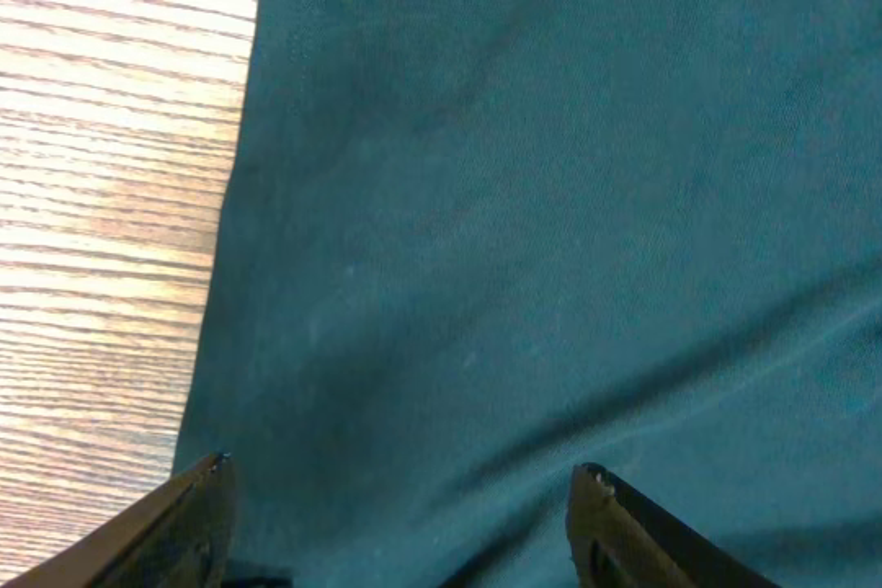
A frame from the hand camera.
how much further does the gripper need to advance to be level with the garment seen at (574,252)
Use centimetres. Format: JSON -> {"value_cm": 11.4}
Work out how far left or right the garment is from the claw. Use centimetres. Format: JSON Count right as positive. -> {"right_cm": 6.3}
